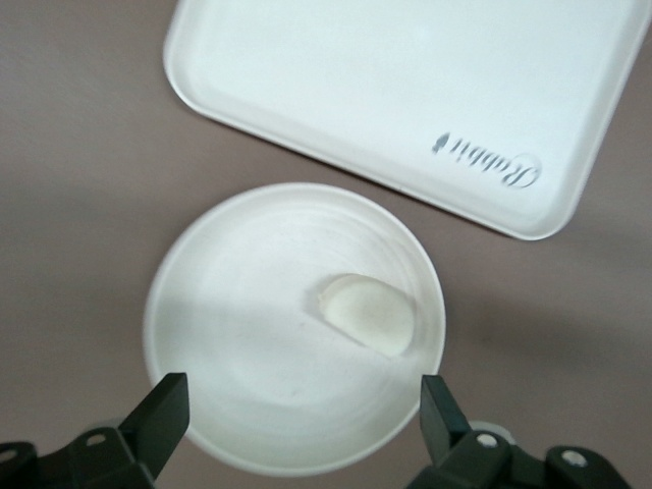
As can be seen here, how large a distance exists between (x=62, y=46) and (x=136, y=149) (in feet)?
0.244

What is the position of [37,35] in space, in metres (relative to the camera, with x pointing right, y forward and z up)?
(-0.179, 0.241, 0.131)

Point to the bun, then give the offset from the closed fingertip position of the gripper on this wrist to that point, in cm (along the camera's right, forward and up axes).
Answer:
[368,314], offset (3.8, 11.1, 1.7)

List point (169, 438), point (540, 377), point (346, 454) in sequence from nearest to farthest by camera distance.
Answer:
point (169, 438), point (346, 454), point (540, 377)

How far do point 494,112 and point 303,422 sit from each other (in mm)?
262

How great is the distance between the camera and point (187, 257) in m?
0.249

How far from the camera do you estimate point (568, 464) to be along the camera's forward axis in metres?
0.093

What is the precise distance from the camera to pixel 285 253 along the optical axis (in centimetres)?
27.0

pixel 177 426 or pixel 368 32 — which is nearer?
pixel 177 426

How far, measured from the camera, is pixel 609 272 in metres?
0.309

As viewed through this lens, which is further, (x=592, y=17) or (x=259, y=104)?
(x=592, y=17)

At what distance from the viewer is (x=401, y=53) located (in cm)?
26.8

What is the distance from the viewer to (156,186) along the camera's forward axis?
0.849 feet

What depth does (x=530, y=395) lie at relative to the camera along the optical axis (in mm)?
310

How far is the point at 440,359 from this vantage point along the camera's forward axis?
280mm

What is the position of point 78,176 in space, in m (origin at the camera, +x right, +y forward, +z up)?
(-0.161, 0.252, 0.046)

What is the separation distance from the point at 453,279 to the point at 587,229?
0.114 metres

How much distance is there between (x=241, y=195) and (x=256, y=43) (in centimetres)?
10.1
